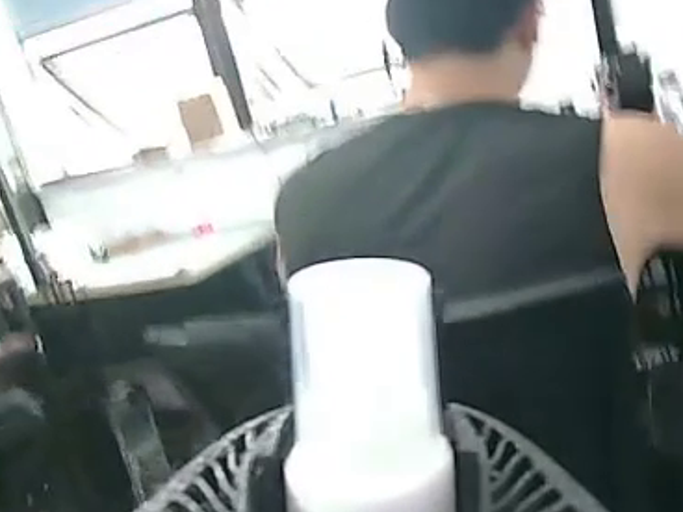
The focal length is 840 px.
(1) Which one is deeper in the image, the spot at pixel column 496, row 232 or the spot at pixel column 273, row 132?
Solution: The spot at pixel column 273, row 132.
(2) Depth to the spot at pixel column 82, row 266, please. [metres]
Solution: 2.48 meters.
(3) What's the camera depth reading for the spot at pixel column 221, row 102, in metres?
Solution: 2.90 meters.
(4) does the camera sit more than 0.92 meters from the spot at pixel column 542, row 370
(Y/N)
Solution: N.
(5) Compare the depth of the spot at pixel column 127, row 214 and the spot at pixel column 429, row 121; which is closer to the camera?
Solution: The spot at pixel column 429, row 121.
